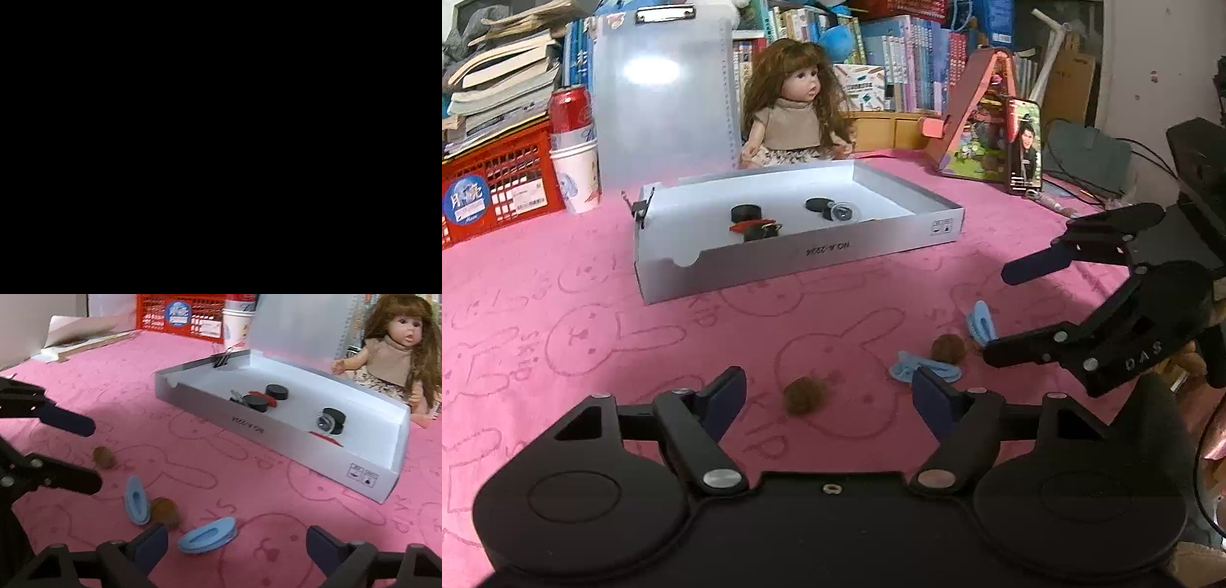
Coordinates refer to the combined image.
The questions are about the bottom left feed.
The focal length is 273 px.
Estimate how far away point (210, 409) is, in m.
0.29
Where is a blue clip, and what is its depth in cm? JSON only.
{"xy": [207, 535], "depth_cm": 16.5}
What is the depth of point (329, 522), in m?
0.20
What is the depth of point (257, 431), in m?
0.27
